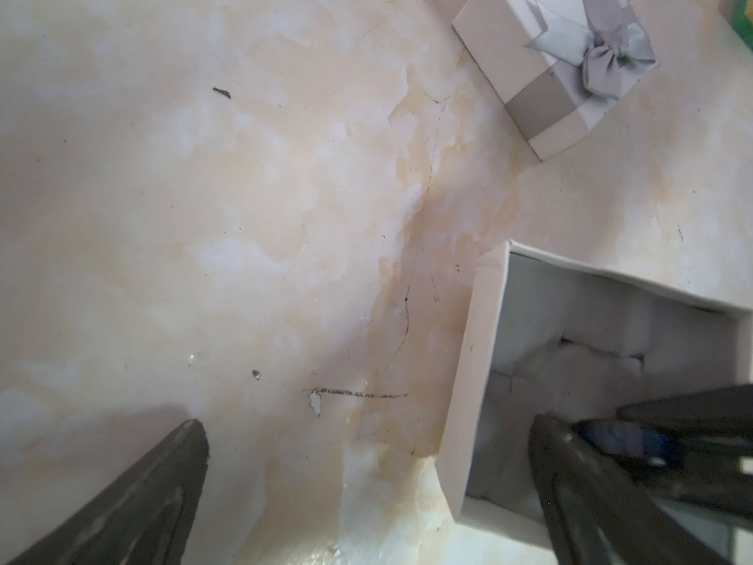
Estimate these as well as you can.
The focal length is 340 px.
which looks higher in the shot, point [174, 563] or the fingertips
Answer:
the fingertips
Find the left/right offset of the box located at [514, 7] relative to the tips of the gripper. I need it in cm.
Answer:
right 6.1cm
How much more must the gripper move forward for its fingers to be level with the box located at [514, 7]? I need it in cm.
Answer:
10.3cm
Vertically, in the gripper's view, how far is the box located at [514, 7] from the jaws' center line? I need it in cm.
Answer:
up 10.7cm
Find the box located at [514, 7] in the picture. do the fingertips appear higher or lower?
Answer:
lower
